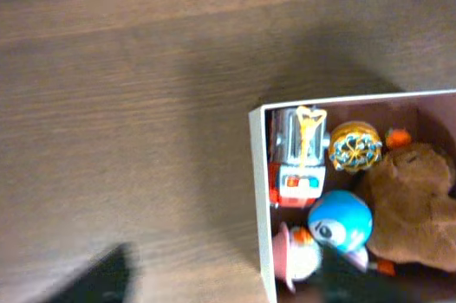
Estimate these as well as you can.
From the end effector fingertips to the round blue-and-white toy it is 20 cm.
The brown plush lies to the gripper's right.
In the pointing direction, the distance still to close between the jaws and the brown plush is 13 cm.
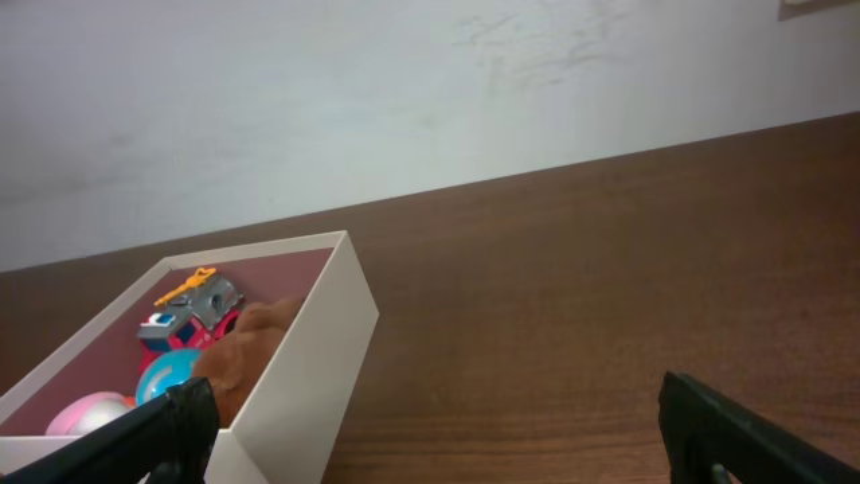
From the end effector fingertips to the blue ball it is 28 cm.
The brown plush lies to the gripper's left.
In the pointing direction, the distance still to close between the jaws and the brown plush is 15 cm.
